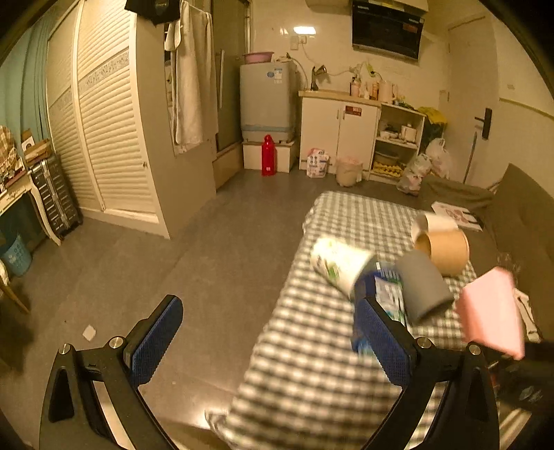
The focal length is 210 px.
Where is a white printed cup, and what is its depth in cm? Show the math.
Position in the image: (338, 265)
Edge pixels: (325, 280), (350, 245)
Size in pixels = sqrt((350 - 325)**2 + (280 - 245)**2) = 43 px
True size ~ 5.9 cm
Depth = focal length * true size / size in pixels = 210 * 5.9 / 43 = 28.8 cm
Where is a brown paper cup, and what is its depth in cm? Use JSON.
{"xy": [445, 249], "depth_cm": 25.9}
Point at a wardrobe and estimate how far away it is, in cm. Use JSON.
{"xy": [114, 138], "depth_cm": 89.1}
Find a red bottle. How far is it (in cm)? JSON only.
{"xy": [268, 156], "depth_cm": 183.2}
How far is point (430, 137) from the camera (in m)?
1.49
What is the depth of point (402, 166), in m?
1.80
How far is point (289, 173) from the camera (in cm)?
197.8
